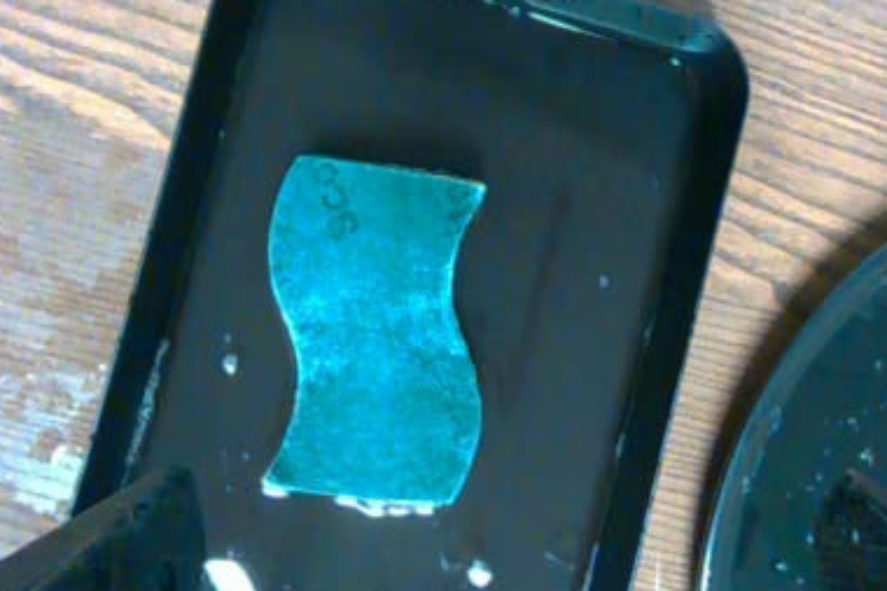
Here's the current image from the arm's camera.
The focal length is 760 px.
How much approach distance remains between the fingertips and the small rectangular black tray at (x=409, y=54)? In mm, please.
222
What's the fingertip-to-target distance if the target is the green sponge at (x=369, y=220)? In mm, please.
192
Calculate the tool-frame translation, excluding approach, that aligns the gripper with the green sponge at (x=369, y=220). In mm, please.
left 51, down 42
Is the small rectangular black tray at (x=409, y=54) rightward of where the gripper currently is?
no
